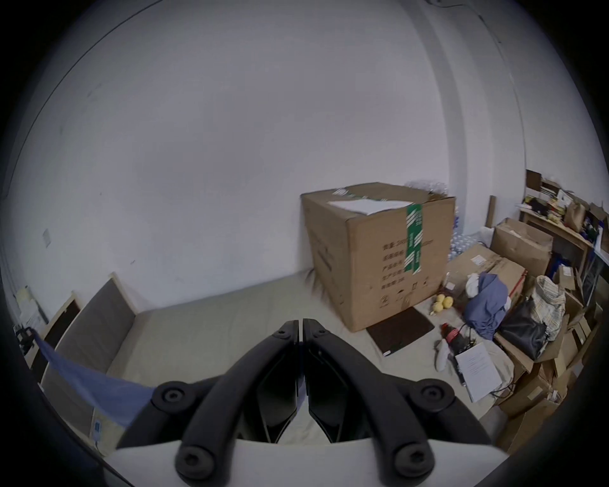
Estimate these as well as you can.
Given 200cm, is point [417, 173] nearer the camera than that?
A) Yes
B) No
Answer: A
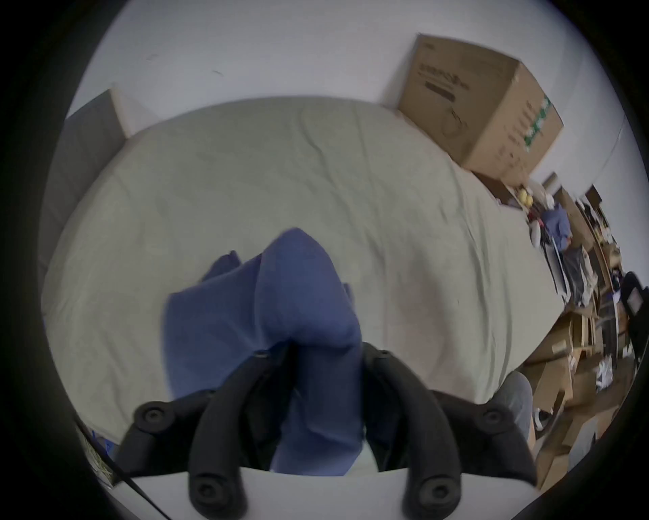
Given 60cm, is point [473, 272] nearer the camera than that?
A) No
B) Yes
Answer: B
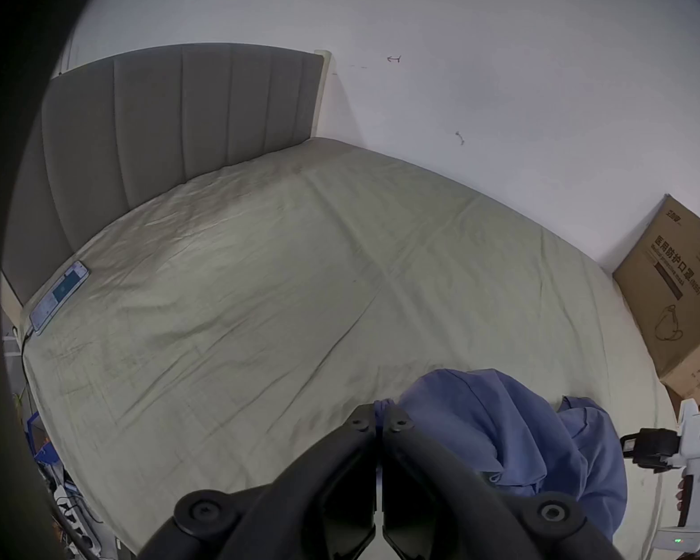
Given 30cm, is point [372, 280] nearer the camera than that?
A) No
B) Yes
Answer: A
